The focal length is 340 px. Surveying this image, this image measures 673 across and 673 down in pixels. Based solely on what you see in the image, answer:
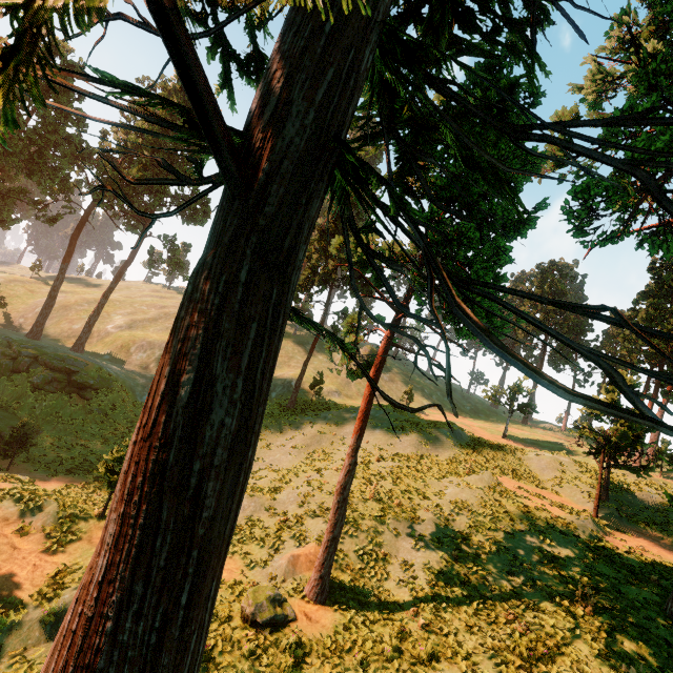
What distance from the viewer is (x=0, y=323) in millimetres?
42719

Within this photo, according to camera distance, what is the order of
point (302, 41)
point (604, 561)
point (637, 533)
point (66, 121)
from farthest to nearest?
point (66, 121)
point (637, 533)
point (604, 561)
point (302, 41)

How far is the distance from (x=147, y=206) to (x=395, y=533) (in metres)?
45.9

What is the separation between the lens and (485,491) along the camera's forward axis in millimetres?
19859

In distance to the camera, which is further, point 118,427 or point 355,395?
point 355,395

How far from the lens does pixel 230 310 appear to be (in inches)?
145

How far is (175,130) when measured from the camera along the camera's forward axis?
4270 mm

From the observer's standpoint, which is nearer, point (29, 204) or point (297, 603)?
point (297, 603)

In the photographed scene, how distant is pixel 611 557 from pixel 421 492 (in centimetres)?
883

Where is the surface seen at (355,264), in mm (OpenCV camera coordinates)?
(991, -3669, 17141)

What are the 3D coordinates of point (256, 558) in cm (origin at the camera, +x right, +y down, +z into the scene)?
(-349, 966, 1461)

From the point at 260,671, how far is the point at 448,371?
11712 mm

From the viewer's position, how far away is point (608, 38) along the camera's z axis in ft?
47.8

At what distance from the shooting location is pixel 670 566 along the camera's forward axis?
1519cm

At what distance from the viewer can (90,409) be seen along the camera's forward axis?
2992 cm

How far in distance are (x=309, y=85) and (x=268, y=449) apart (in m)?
27.3

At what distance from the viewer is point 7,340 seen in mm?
30109

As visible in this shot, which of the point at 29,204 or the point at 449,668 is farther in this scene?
the point at 29,204

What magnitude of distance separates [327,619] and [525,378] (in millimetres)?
35758

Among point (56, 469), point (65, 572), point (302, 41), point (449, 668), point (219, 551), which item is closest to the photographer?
point (219, 551)

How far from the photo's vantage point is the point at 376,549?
15.6 meters

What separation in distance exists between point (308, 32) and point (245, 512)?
1994 centimetres

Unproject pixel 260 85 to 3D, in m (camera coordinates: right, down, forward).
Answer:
(-0.98, -3.23, 4.34)
